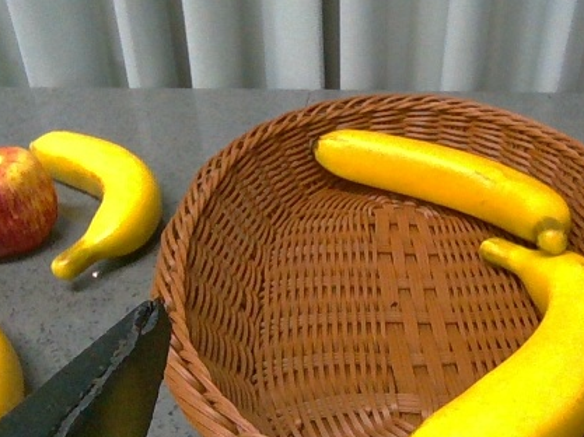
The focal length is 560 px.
If the robot turns its camera a little to the right, does the table banana at (476,185) move toward the middle of the view?
[A] no [B] yes
[B]

To drag the table banana at (476,185) toward the centre of the photo, which way should it be pulled, right or left?
[A] left [B] right
[A]

